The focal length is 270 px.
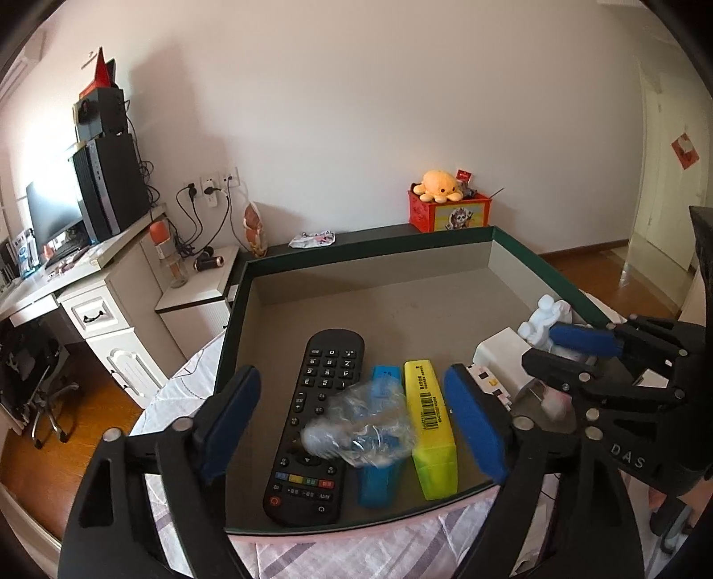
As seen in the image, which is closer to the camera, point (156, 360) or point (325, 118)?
point (156, 360)

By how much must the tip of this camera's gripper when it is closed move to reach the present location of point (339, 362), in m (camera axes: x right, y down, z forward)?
(-0.007, 0.014, 0.061)

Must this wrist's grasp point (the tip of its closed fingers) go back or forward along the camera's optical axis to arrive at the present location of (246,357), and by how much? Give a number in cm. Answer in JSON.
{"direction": "forward", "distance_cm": 6.1}

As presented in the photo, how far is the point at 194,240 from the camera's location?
3.516ft

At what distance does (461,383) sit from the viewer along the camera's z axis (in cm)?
9.3

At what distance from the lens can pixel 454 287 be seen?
0.279 metres

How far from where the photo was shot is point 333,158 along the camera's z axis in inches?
40.72

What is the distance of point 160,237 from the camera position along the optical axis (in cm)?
77.9

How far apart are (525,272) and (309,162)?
3.281ft

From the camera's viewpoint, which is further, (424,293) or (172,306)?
(172,306)

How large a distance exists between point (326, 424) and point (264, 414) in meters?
0.063

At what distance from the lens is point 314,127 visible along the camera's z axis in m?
0.949

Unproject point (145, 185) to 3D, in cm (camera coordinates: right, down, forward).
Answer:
(-89.1, -47.1, 88.5)

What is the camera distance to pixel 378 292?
0.928 ft

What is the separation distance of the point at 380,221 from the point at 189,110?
0.994m

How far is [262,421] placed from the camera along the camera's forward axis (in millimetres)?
168

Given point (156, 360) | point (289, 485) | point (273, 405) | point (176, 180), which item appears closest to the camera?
point (289, 485)

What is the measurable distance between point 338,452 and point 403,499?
0.161ft

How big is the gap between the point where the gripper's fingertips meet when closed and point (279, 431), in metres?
0.080

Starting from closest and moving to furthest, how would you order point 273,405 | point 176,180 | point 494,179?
point 273,405 < point 176,180 < point 494,179

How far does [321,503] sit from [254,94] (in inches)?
46.95

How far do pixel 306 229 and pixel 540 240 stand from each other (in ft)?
4.911

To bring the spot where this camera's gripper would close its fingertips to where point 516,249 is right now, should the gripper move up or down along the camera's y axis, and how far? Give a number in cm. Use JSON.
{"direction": "up", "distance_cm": 8.1}

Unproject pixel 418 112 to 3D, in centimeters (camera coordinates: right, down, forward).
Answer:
(29.6, -78.5, 97.5)

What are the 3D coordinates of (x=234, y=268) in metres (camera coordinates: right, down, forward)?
(-0.459, -0.100, 1.019)

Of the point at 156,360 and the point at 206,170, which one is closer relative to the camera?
the point at 156,360

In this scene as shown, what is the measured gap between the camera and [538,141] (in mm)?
1111
